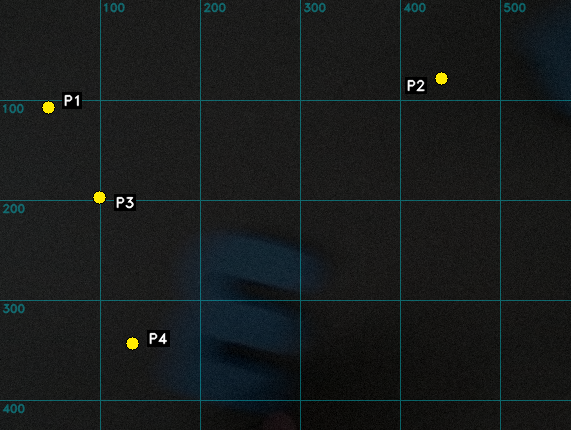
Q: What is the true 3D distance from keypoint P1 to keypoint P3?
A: Around 0.022 metres.
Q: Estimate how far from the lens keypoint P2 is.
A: Around 0.150 metres.
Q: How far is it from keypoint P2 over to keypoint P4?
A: Around 0.086 metres.
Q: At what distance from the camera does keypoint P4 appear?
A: Around 0.160 metres.
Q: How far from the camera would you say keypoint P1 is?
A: Around 0.157 metres.
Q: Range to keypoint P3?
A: Around 0.158 metres.
